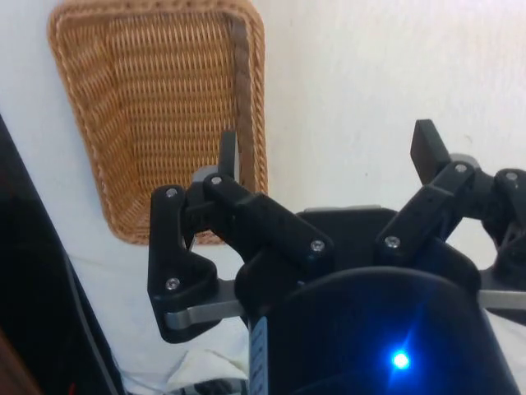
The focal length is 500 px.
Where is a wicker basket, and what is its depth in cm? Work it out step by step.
Position in the image: (161, 74)
Edges: (77, 122), (263, 118)
Size in the image = √((263 − 77)² + (122 − 118)²) = 186 px
Real size ≈ 18.6 cm
Depth = focal length × real size ÷ size in the image = 500 × 18.6 ÷ 186 = 50.0 cm
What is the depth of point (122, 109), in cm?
54.8
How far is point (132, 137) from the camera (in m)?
0.574
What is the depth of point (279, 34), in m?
0.505
